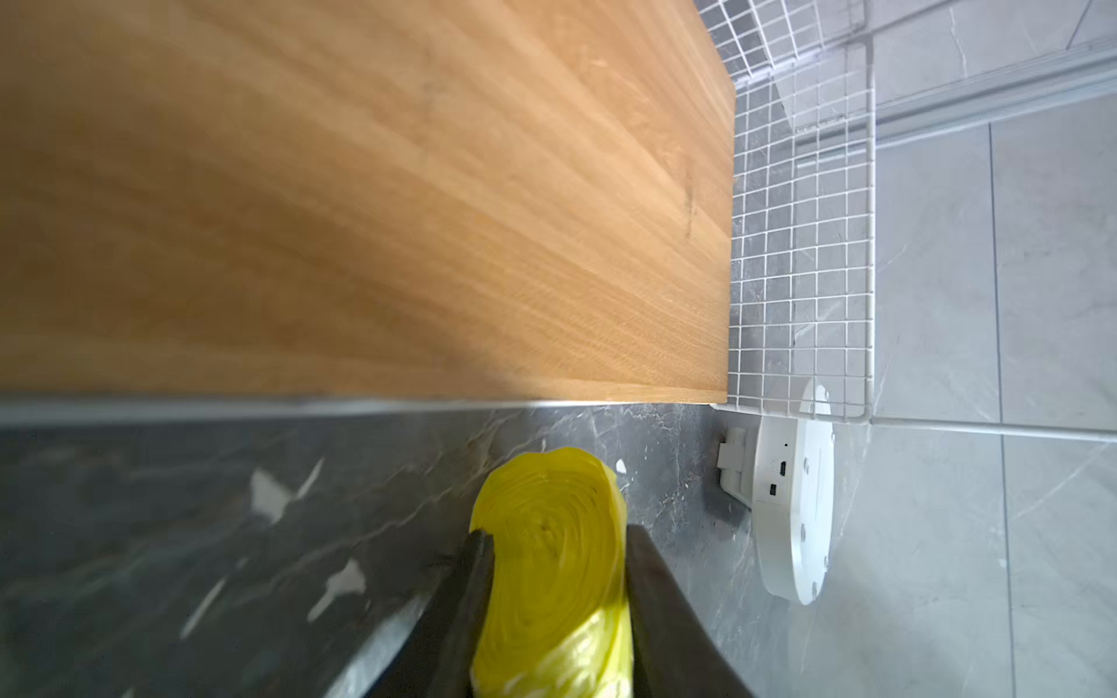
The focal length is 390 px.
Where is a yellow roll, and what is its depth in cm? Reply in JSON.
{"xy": [556, 636], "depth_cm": 7.2}
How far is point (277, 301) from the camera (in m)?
0.062
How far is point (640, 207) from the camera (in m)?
0.153
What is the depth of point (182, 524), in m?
0.062
